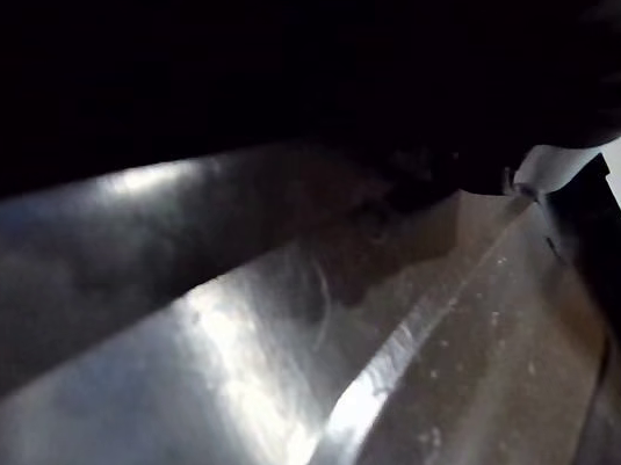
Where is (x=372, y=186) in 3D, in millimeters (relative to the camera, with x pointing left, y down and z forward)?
(-17, -13, 99)

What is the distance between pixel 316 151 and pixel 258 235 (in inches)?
1.07

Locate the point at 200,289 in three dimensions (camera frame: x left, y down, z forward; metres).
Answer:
(0.018, 0.010, 0.061)

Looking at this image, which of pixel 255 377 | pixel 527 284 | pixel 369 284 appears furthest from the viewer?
pixel 527 284

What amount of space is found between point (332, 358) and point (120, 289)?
0.040 m

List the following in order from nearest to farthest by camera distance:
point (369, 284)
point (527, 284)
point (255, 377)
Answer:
point (255, 377) → point (369, 284) → point (527, 284)

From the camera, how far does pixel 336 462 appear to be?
6.1cm

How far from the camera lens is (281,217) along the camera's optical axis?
7.5 centimetres

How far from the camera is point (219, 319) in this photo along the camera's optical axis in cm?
6.1

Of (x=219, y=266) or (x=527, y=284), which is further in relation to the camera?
(x=527, y=284)

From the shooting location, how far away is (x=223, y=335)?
60 mm

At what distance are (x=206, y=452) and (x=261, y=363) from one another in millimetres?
15

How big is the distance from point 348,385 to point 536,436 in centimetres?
6.2

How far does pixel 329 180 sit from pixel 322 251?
0.018 metres

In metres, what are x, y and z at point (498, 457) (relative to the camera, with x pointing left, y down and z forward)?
(-0.041, 0.049, 0.076)

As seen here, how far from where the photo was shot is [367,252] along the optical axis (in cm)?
8.4

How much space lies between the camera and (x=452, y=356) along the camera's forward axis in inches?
3.36

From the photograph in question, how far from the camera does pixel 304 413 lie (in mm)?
62

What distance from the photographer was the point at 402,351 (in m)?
0.079

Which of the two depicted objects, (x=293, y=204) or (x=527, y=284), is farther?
(x=527, y=284)

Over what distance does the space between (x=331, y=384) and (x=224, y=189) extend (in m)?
0.043

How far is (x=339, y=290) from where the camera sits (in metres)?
0.075

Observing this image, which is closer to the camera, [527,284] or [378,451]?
[378,451]
